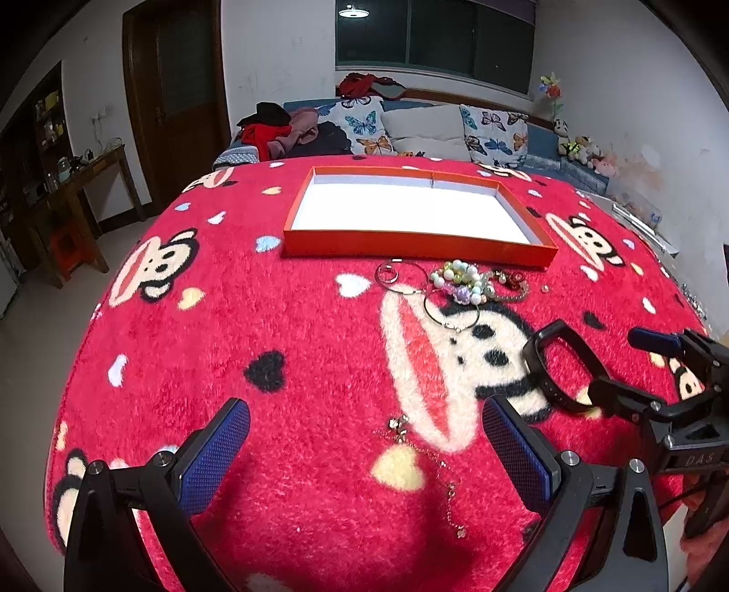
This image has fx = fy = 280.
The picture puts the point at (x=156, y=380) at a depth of 173 mm.
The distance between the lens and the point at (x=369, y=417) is 167 mm.
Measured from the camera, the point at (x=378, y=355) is 197 mm away.
